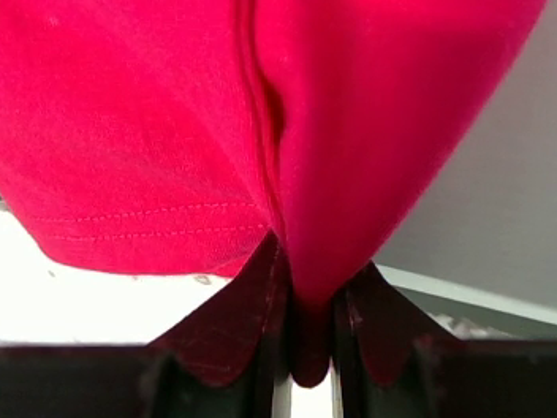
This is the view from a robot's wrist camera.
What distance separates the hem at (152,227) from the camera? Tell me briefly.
The depth is 15.9 cm.

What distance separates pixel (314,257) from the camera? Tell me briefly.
The depth is 11.3 cm.

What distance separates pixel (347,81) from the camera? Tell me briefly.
The depth is 10.0 cm.

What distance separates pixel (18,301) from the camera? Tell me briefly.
The depth is 26.9 cm.

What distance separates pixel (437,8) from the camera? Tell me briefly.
The depth is 8.9 cm.

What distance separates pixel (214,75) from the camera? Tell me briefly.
The depth is 11.4 cm.

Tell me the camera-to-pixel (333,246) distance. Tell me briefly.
That's 11.4 cm.

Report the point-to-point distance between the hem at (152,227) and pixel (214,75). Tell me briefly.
Looks like 5.7 cm.

